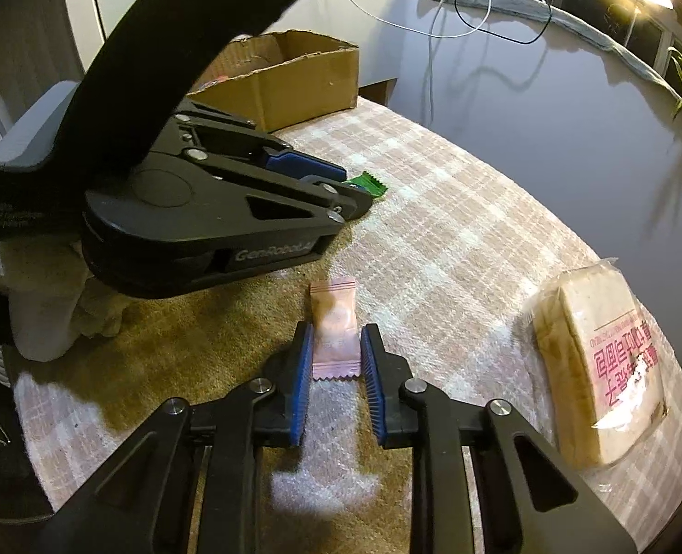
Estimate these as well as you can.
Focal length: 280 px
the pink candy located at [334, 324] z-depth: 12.8 cm
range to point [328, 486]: 9.5 cm
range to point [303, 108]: 21.1 cm
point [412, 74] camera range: 56.8 cm
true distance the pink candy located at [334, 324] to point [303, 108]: 18.8 cm
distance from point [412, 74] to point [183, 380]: 76.7 cm
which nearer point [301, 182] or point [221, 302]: point [301, 182]
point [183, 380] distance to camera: 11.3 cm
